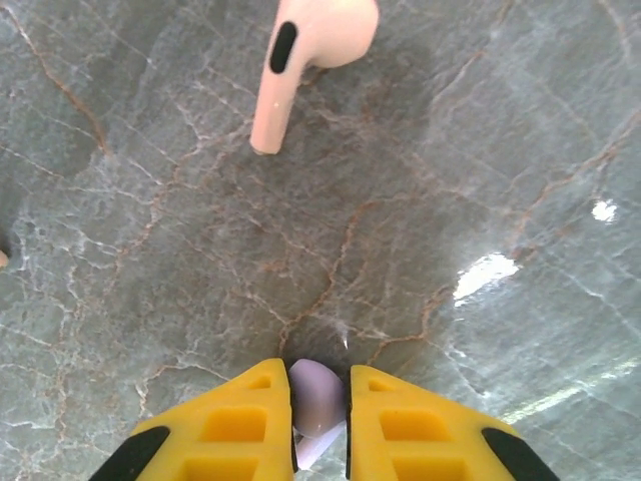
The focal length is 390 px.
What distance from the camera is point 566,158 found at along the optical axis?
0.076m

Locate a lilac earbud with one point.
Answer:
[318, 399]

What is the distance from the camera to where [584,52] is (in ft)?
0.229

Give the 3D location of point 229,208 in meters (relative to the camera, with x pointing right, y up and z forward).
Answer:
(-0.020, 0.006, 0.084)

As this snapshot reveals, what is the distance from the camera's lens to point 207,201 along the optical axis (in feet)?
0.274

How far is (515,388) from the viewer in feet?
0.307

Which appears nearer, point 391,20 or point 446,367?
point 391,20

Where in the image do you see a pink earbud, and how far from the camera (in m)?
(310, 45), 0.062 m

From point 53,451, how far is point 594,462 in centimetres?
14.6

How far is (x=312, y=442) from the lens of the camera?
9.6cm

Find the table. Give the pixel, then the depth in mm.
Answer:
(481, 150), 76 mm

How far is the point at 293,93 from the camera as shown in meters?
0.067

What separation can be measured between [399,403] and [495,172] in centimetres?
4.8

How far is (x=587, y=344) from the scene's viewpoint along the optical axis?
8.8cm

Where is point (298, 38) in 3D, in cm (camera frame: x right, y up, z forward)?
(-0.4, 3.1, 6.1)

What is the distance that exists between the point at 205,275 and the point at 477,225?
6.0 centimetres

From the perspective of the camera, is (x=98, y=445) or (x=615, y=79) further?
(x=98, y=445)

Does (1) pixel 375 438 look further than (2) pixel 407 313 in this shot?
No

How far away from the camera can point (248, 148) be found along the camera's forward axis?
0.079 meters

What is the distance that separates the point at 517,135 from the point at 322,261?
0.153 feet
